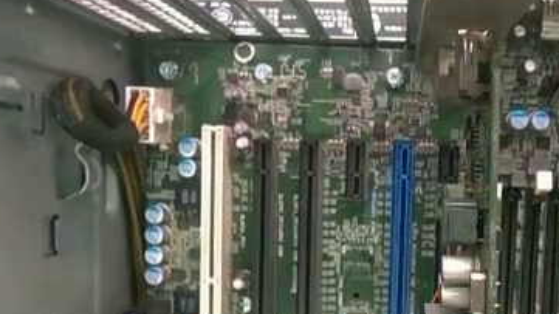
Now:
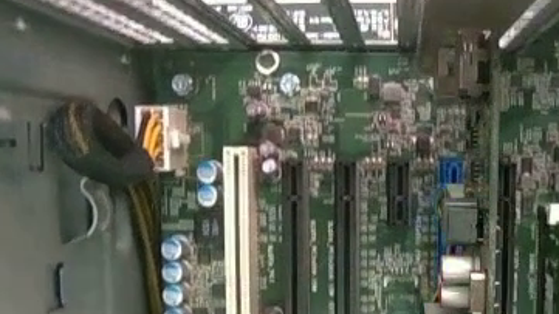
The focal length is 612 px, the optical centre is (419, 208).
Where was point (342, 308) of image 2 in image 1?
[304, 272]
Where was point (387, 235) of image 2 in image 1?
[346, 209]
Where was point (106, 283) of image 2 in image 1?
[94, 239]
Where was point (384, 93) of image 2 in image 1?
[347, 83]
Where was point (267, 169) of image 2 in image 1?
[240, 145]
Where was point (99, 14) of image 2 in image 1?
[96, 4]
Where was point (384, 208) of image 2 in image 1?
[344, 183]
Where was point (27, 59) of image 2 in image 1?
[33, 39]
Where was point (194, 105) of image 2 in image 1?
[178, 88]
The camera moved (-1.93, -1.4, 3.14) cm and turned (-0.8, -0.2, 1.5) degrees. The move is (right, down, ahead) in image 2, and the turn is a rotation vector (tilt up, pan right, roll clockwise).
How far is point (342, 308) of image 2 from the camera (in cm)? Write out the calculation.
Same point in image 1: (304, 272)
Lens distortion: small
Corrected for the turn = (304, 272) rotated by (0.8, 0.2, -1.5) degrees = (308, 266)
Shift in y = 266 − 308 = -42 px
Pixels from centre = 266 − 208 = 58 px
Depth = (focal length × move down − pixels from centre × move ahead) / shift = (612 × (-1.4) − 58 × 3.14) / (-42) = (-856.8 − 182.12) / (-42) = -1038.92 / (-42) = 24.7 cm
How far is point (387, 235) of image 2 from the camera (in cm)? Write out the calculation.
Same point in image 1: (346, 209)
Lens distortion: small
Corrected for the turn = (346, 209) rotated by (0.8, 0.2, -1.5) degrees = (348, 202)
Shift in x = 348 − 387 = -39 px
Pixels from centre = 348 − 419 = -71 px
Depth = (focal length × move right − pixels from centre × move ahead) / shift = (612 × (-1.93) − (-71) × 3.14) / (-39) = (-1181.16 − (-222.94)) / (-39) = -958.22 / (-39) = 24.6 cm
